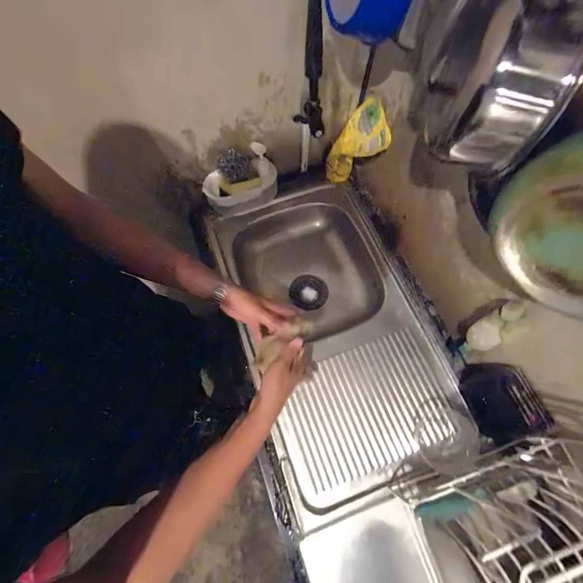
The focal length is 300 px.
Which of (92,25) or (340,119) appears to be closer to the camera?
(92,25)

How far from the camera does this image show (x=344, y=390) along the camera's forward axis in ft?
2.207

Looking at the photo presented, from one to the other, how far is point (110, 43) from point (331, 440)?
86.2cm

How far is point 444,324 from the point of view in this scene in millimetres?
702

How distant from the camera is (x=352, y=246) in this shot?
853mm

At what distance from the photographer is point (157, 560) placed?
35.1cm

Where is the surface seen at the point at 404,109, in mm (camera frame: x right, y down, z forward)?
(244, -391, 648)

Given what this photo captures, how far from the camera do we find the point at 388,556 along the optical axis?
546mm

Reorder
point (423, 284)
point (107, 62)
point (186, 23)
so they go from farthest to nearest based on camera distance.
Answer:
1. point (423, 284)
2. point (107, 62)
3. point (186, 23)

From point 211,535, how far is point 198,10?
4.986ft

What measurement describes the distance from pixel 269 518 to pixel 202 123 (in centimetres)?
145.5

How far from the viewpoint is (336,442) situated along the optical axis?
0.634 metres

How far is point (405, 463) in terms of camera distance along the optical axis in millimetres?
603

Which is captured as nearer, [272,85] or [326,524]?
[326,524]

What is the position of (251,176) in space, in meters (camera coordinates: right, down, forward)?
(-0.101, -0.288, 0.756)

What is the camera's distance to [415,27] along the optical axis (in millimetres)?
491

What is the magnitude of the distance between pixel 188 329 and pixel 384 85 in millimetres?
672

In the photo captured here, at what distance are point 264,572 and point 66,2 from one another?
171.4 cm

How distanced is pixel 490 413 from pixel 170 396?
23.91 inches

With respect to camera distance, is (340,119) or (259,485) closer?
(340,119)

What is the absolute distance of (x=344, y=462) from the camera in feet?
2.018

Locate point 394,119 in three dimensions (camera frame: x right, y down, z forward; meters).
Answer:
(0.234, -0.391, 0.685)

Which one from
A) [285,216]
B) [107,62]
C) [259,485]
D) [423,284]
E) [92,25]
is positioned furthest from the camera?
[259,485]
